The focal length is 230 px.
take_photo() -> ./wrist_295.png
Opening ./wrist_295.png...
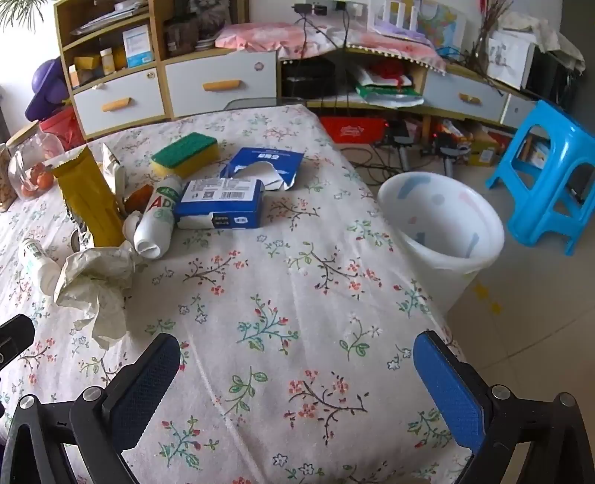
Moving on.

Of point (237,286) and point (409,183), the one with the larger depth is point (409,183).
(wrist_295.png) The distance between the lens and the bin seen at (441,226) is 40 cm.
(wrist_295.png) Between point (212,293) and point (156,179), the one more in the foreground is point (212,293).
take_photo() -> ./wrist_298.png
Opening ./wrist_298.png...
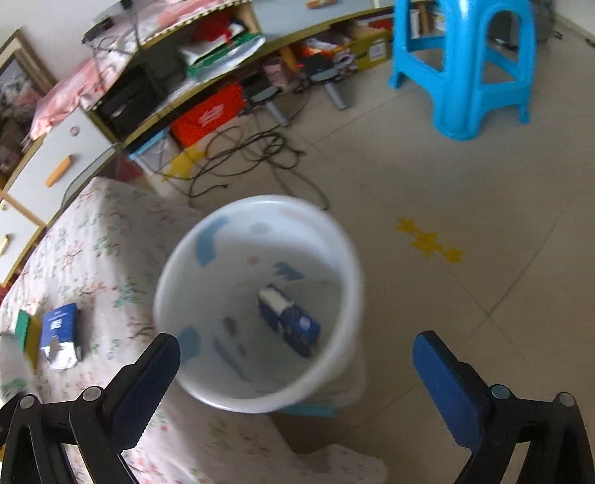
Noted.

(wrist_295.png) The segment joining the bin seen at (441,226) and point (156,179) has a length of 47 cm.
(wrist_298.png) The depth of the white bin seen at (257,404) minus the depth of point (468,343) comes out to -21 cm.
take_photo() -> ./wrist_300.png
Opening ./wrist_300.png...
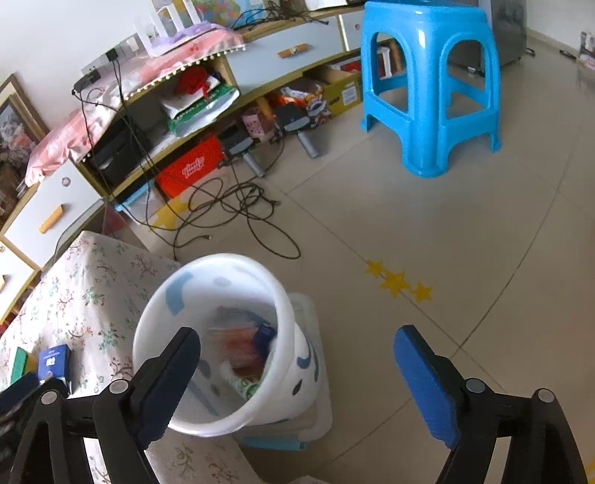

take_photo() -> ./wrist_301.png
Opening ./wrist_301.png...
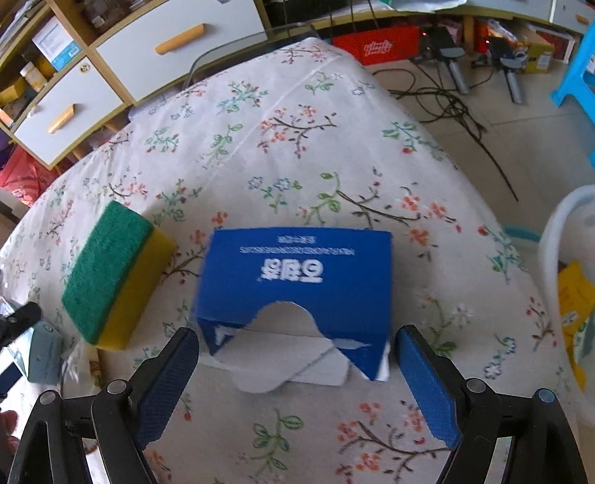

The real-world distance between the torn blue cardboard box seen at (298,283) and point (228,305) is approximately 3 cm.
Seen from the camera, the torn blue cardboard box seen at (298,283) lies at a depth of 10 cm.
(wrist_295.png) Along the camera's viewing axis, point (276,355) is 19 cm out.
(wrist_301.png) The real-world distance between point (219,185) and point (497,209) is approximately 50 cm.
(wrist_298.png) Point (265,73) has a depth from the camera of 71 cm.
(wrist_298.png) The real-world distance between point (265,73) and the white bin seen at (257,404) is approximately 89 cm.
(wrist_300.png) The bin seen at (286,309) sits 23 cm from the camera.
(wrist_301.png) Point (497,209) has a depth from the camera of 39 cm.
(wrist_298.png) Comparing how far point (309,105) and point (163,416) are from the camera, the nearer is point (163,416).
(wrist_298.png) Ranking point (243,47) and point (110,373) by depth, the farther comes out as point (243,47).
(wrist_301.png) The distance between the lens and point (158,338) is 13 cm.
